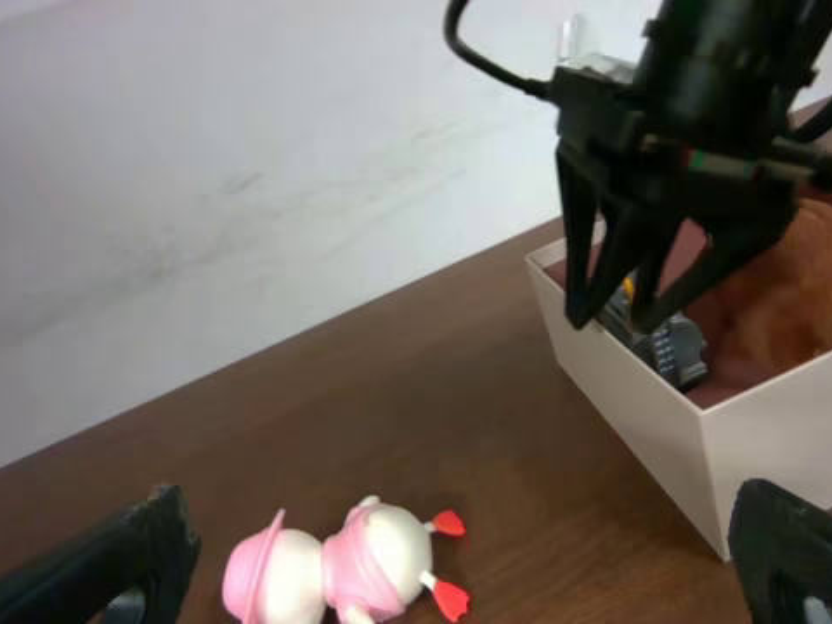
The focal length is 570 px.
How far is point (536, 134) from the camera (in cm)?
61.5
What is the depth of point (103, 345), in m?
0.58
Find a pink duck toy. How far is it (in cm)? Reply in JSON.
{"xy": [359, 572], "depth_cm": 26.9}
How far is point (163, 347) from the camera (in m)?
0.59
